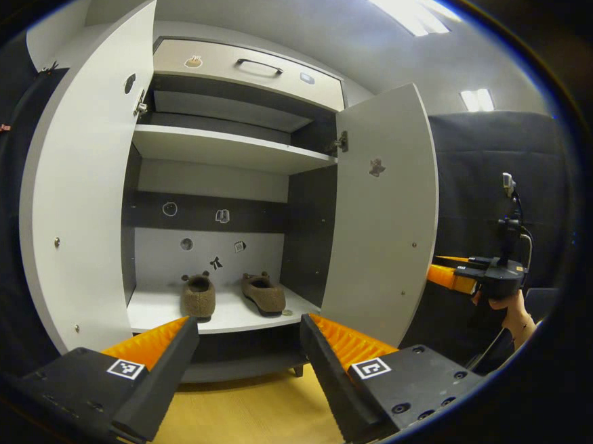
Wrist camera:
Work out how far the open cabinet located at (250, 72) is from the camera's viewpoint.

About 40.1 centimetres.

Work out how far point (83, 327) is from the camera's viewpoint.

About 10.9 centimetres.

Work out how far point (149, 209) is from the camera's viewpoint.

About 53.4 centimetres.

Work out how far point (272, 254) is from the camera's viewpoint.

About 76.6 centimetres.

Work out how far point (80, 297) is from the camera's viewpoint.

About 12.2 centimetres.

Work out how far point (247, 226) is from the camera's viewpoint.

About 70.8 centimetres.

